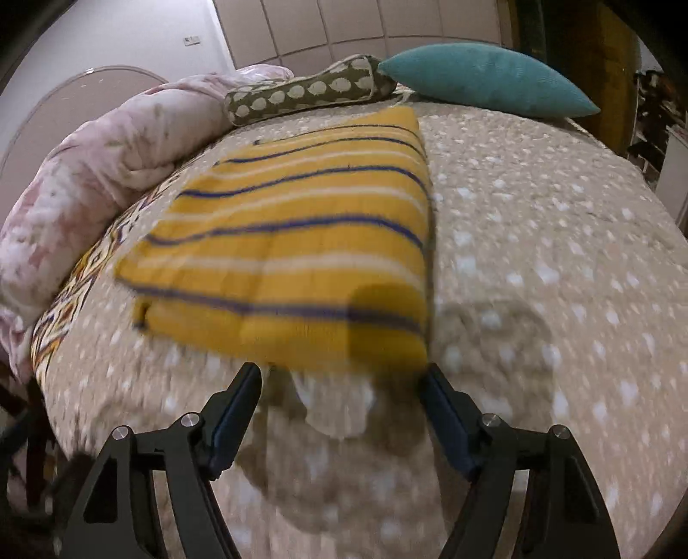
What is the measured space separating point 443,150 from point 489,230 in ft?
0.49

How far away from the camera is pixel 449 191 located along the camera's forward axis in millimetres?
197

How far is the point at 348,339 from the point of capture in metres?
0.09

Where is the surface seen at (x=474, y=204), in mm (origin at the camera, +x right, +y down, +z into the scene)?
(108, -74, 182)

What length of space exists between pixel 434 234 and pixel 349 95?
456 mm

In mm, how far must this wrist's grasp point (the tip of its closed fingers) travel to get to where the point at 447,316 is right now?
61

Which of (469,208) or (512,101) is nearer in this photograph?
(469,208)

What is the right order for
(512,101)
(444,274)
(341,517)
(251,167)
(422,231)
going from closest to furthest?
(341,517) → (422,231) → (444,274) → (251,167) → (512,101)

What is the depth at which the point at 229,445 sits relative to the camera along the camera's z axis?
0.07 meters

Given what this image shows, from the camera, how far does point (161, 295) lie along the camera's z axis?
12.9cm

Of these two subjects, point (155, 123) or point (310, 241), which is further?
point (155, 123)

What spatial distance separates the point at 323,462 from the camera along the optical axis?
100 millimetres

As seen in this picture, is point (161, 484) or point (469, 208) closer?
point (161, 484)

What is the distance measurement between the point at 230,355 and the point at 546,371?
17.1cm

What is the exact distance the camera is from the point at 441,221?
0.574 feet

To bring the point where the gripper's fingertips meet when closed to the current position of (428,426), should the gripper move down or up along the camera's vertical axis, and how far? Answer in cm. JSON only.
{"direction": "down", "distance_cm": 2.0}

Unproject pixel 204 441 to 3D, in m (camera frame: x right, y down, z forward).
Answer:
(-0.038, 0.041, 0.060)

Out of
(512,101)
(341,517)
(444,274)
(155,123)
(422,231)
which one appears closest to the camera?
(341,517)

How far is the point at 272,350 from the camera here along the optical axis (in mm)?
104

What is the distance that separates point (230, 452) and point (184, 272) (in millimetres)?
103

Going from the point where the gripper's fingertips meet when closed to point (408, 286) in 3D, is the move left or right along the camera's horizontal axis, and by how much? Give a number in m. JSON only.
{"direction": "right", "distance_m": 0.025}

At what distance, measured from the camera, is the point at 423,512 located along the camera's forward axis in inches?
3.08

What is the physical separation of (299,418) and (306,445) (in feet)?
0.04

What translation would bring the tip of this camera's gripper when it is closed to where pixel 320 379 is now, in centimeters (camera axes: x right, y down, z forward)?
(-1.0, 0.4, -0.4)

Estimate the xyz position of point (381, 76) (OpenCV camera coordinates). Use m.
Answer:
(0.085, -0.445, 0.392)

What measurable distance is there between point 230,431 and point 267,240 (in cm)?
8.6

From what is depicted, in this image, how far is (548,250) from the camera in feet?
0.46
